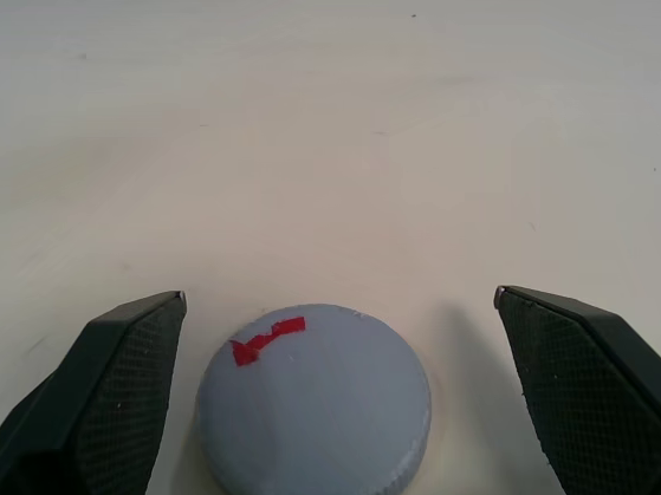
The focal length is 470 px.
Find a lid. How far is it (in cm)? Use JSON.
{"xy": [313, 414], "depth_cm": 8.2}
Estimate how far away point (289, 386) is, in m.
0.085
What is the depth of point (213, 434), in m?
0.082
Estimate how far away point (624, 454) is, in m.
0.062
